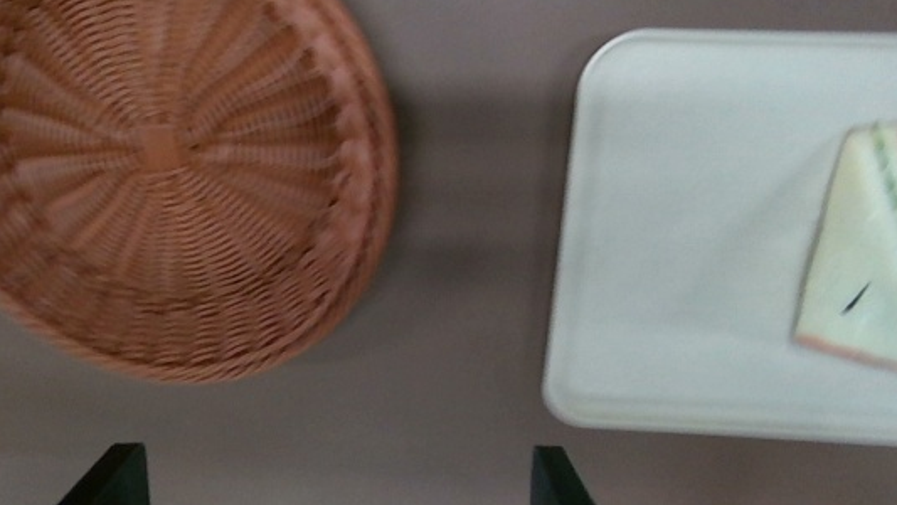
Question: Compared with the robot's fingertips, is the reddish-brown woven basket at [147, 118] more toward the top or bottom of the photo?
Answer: Top.

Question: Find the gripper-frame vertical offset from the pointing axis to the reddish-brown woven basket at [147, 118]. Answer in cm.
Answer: up: 9.0

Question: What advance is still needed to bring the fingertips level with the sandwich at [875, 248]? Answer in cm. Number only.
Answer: 24.4

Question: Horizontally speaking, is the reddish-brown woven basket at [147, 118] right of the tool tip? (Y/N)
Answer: N.

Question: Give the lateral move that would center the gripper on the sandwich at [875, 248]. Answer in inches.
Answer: right: 12.4

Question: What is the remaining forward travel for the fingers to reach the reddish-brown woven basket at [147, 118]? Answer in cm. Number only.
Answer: 26.3

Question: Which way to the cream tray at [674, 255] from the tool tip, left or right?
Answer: right

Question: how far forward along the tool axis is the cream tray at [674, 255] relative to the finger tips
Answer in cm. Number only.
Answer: 25.8

